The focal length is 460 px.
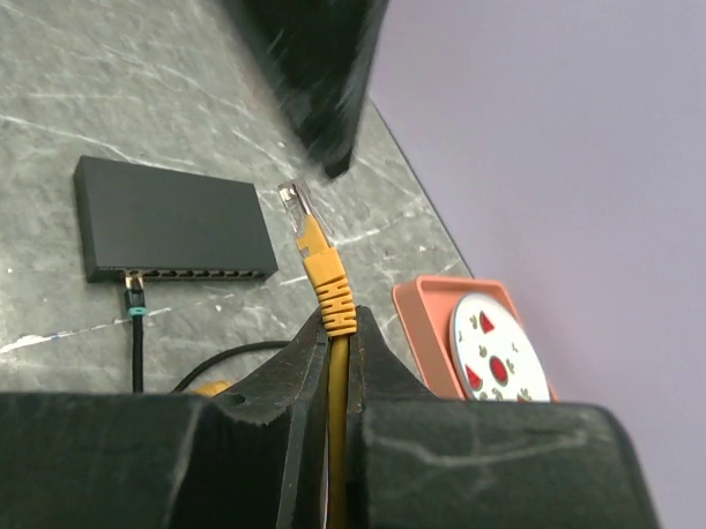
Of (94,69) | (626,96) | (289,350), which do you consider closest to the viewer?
(289,350)

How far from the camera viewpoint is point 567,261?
644 mm

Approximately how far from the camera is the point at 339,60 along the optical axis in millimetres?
111

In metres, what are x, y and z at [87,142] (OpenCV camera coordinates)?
(-0.229, -0.105, 0.391)

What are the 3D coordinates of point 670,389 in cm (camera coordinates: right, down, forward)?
(41.2, 16.2, 57.9)

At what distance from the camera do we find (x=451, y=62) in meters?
0.714

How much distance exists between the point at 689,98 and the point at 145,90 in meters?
0.612

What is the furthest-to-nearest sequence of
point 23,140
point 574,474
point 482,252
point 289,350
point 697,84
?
point 482,252, point 697,84, point 23,140, point 289,350, point 574,474

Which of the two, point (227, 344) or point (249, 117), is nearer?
point (227, 344)

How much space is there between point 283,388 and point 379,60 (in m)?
0.817

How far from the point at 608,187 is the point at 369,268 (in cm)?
33.8

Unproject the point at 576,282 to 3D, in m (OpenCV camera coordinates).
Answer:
(0.317, 0.025, 0.641)

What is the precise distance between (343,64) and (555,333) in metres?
0.655

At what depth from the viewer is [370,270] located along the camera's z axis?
0.567 m

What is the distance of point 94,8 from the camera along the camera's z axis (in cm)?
47.3

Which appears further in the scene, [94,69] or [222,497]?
[94,69]

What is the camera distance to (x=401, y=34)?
2.498ft

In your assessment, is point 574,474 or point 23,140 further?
point 23,140

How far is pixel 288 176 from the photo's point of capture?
0.550 m

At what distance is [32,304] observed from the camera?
30.6 centimetres

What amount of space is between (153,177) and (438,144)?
1.635 ft

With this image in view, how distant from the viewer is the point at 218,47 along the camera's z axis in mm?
584

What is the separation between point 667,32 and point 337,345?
2.070 feet
